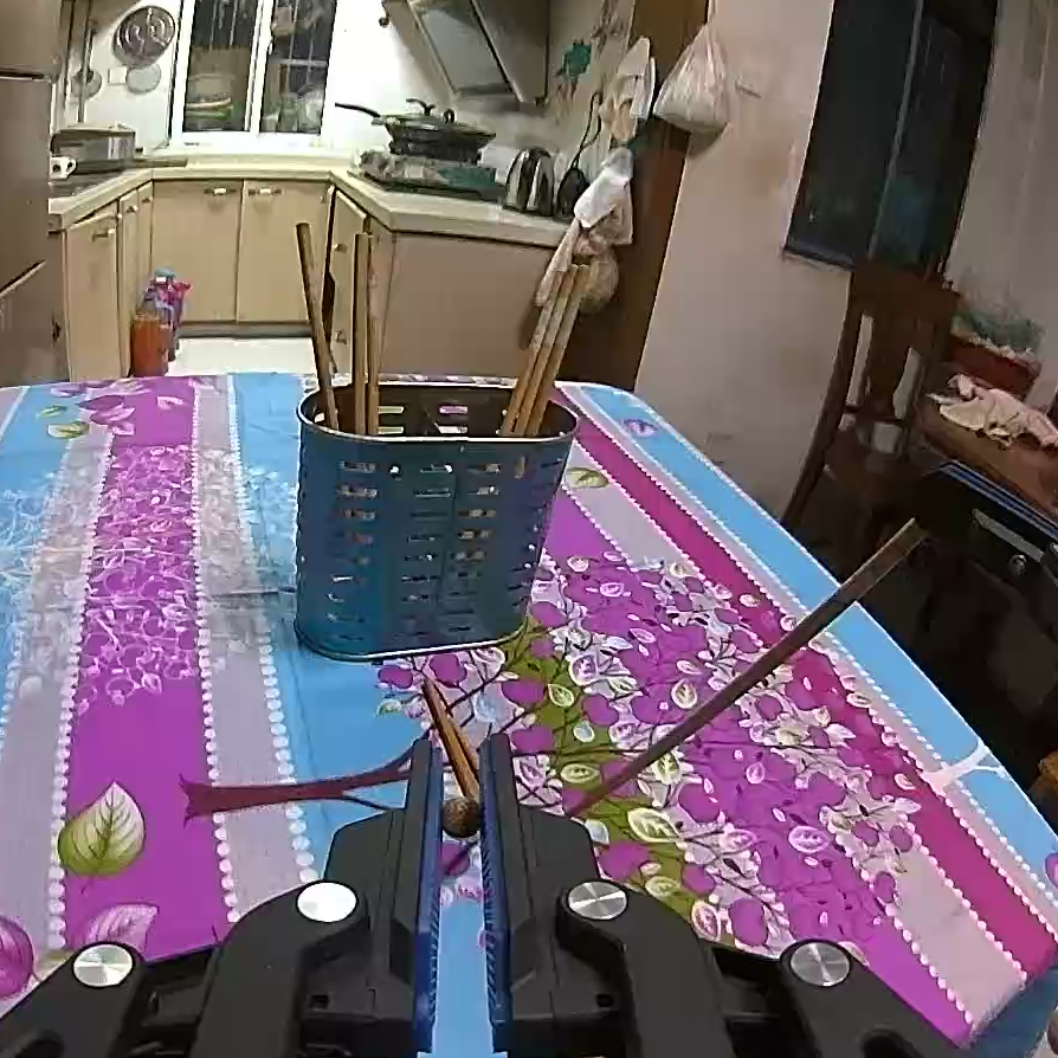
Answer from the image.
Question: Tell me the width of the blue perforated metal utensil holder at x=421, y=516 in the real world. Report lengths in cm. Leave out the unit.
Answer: 13.8

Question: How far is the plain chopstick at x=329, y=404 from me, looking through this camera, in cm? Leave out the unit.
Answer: 38.4

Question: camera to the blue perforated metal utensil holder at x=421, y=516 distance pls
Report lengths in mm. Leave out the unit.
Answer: 379

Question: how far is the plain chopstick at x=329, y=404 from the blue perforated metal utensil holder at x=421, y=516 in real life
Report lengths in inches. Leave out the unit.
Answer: 3.2

